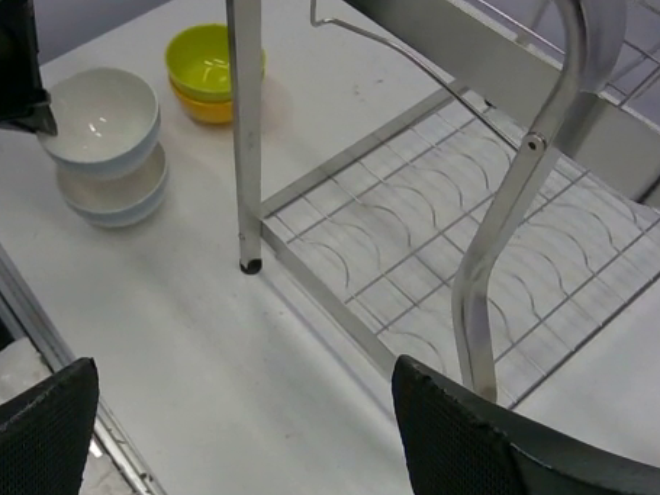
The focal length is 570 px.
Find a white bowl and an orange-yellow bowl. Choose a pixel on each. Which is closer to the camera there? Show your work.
White bowl: pixel (118, 202), depth ~ 57.5 cm
Orange-yellow bowl: pixel (212, 113), depth ~ 65.1 cm
Comparison: 57.5 < 65.1
Closer to the camera: white bowl
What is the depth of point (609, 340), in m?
0.542
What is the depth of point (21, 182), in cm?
66.1
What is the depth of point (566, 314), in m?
0.507
